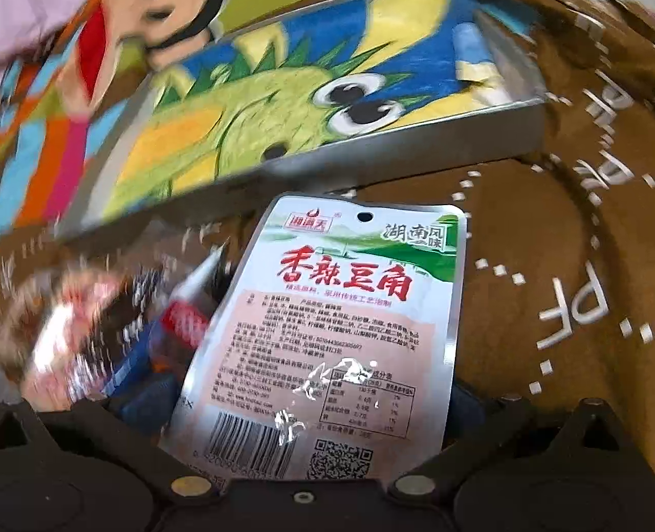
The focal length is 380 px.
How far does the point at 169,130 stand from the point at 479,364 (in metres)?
0.346

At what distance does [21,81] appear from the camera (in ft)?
1.833

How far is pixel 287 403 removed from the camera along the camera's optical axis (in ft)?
0.377

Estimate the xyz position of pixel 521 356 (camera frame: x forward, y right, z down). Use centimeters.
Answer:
(12.3, 7.1, 3.2)

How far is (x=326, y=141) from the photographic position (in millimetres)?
241

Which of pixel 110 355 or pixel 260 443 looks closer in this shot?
pixel 260 443

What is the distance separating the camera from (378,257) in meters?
0.143

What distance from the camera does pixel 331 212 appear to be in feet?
0.541

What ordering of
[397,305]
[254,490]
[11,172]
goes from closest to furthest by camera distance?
[254,490]
[397,305]
[11,172]

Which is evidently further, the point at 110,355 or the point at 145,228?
the point at 145,228

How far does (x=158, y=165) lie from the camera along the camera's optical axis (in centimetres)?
31.1

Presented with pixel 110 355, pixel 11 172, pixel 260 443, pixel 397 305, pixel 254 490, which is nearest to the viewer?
pixel 254 490

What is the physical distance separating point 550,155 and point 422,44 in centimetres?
17.2

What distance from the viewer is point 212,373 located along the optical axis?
0.123 m

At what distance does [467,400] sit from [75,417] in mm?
100

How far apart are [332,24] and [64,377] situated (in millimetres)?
375

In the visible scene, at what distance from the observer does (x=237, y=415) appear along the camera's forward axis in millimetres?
114

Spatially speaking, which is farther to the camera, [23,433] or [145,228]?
[145,228]

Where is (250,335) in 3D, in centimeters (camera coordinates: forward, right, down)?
(13.1, -2.7, 2.4)

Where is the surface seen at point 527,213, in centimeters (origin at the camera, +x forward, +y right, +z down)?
(15.7, 9.2, -2.5)

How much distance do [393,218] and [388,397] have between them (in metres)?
0.076

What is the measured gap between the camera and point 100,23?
0.419 m

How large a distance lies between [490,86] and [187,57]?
0.337 meters
